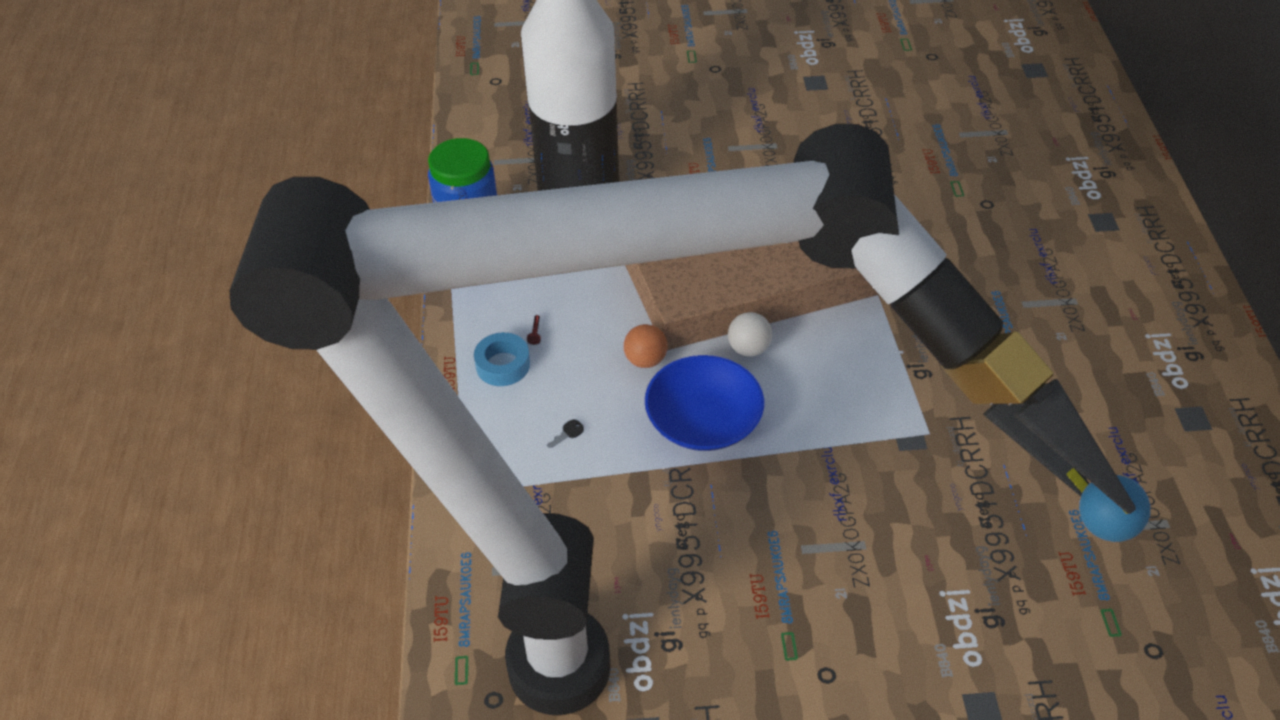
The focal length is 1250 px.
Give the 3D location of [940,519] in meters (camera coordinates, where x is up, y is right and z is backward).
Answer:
(-0.140, 0.265, -1.099)

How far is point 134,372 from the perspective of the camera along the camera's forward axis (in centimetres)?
238.0

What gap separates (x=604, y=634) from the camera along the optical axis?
995mm

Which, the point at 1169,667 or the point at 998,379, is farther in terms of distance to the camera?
the point at 1169,667

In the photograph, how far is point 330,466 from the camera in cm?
223.0

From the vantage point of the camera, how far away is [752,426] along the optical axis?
113.3cm

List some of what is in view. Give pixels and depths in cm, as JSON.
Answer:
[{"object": "key", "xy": [567, 432], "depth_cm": 116.3}]

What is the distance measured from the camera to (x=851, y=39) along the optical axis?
156.1 centimetres

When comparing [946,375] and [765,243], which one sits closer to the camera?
[765,243]

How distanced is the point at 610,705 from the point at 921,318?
0.417m

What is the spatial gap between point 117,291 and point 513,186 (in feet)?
4.767

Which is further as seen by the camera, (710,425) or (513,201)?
(710,425)

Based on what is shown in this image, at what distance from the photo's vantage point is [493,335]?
48.10 inches

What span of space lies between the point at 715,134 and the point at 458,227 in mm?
815

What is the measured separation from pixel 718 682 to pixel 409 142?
2040 mm

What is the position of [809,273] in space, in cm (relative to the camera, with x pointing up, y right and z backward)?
(8.6, 16.8, -123.9)

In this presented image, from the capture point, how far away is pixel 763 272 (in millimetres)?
1241

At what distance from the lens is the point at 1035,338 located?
4.051 ft
